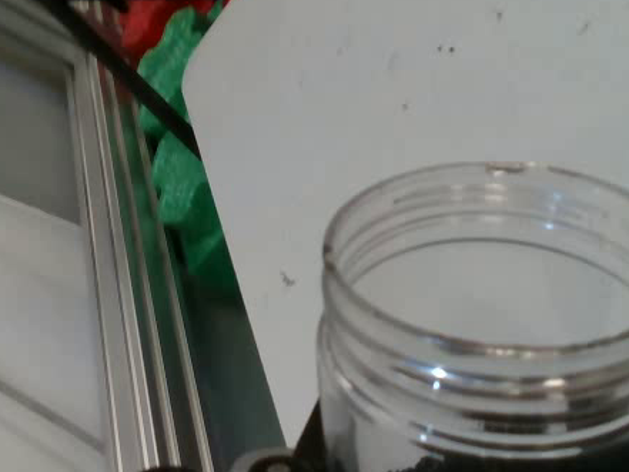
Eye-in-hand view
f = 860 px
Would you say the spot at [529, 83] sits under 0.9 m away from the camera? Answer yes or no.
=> yes
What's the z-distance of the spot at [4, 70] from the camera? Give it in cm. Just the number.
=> 99.4
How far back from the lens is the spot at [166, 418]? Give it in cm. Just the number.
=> 63.2
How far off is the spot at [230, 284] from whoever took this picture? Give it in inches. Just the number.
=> 33.7
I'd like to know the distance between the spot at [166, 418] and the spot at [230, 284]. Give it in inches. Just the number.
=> 9.5
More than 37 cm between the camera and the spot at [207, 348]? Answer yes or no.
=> yes
